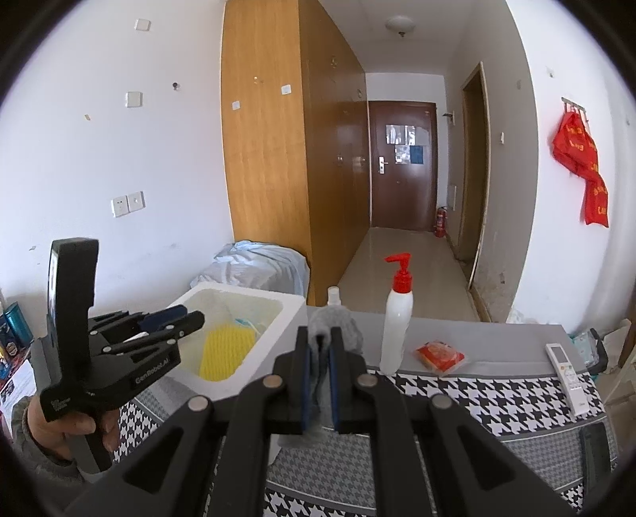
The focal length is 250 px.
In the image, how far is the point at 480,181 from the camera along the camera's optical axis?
204.0 cm

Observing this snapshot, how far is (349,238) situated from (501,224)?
1.481 meters

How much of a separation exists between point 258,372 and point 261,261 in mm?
1236

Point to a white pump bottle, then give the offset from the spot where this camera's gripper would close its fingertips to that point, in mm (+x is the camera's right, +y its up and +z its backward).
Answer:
(397, 322), offset (109, -36, -193)

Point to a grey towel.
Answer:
[332,322]

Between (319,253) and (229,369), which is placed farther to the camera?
(319,253)

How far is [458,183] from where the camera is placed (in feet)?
8.118

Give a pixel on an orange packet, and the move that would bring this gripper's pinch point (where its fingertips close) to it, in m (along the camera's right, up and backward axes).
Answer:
(439, 356), offset (0.205, -0.109, -0.232)

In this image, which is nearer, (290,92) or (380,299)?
(290,92)

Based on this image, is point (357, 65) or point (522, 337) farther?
point (357, 65)

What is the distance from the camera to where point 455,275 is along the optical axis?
7.218ft

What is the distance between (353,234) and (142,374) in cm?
263.2

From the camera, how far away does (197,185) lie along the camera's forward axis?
1256mm

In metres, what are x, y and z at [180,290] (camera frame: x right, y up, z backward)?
(-0.790, -0.116, -1.238)

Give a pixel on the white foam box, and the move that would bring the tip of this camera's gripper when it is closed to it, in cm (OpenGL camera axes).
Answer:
(292, 318), offset (-3.0, -1.6, -13.5)

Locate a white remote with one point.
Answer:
[566, 376]

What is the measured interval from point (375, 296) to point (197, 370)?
1.798 m

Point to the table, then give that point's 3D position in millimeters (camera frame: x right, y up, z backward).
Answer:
(477, 393), at (256, -198, -294)

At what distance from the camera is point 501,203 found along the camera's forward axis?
1.279 m

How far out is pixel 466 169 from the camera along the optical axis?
2.065 meters

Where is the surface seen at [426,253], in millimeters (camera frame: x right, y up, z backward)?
(1322, 213, -2768)

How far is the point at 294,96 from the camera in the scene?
1116 mm

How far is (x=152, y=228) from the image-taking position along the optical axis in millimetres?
1006
